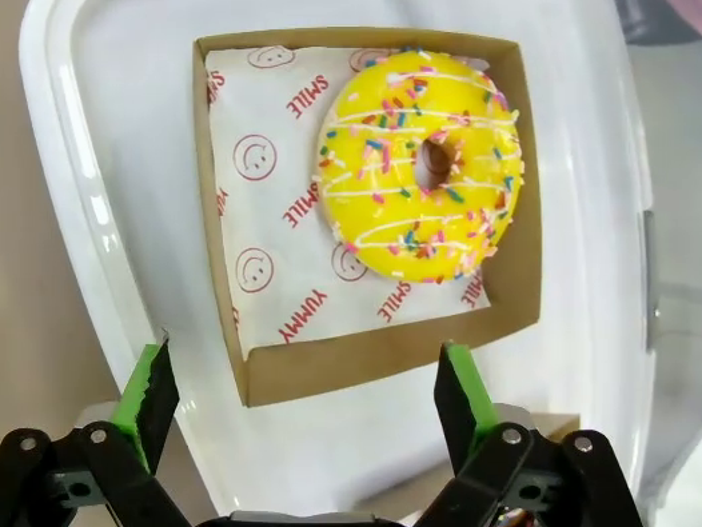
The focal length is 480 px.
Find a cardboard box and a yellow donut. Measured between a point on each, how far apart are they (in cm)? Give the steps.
Cardboard box: at (335, 363), depth: about 18.6 cm
Yellow donut: at (415, 234), depth: about 17.4 cm
Offset in the image plane: about 5.9 cm
Depth offset = 18.6 - 17.4 = 1.2 cm
Straight-line distance = sqrt(offset in the image plane^2 + depth offset^2) = sqrt(5.9^2 + 1.2^2) = 6.0 cm
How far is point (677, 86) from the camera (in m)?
0.24
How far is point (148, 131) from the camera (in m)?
0.17
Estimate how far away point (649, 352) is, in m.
0.27
